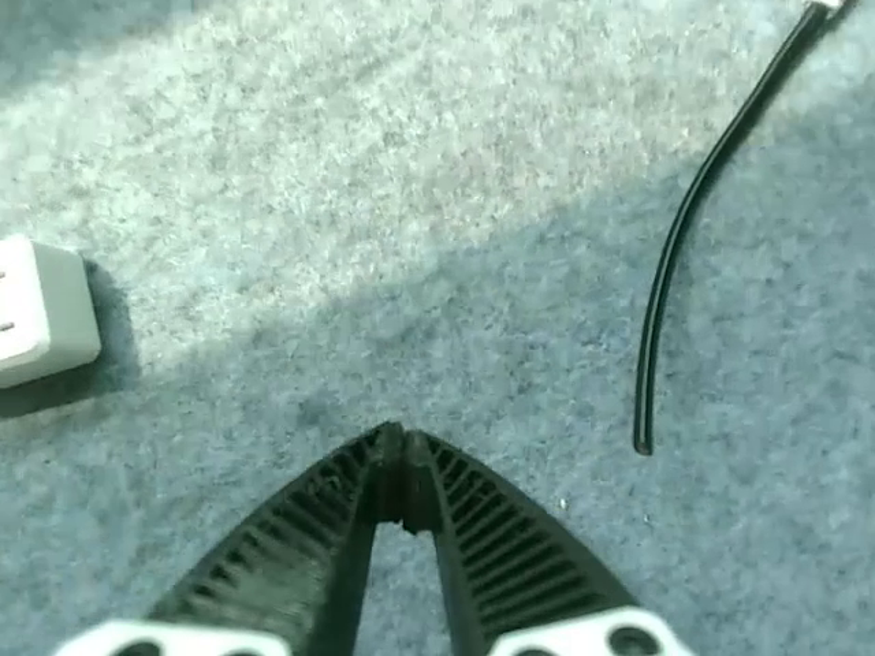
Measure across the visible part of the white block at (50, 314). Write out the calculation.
Actual span ~ 3.0 cm
Opposite edges: (50, 246), (50, 375)
Span in the image = 375 - 246 = 129 px
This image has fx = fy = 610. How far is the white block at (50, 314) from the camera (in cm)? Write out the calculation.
Distance = focal length * actual span / span in the image = 610 * 3.0 / 129 = 14.2 cm
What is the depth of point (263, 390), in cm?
15.1
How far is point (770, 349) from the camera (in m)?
0.150
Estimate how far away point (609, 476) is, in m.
0.147
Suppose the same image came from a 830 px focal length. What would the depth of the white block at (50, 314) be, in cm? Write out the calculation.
Distance = focal length * actual span / span in the image = 830 * 3.0 / 129 = 19.3 cm
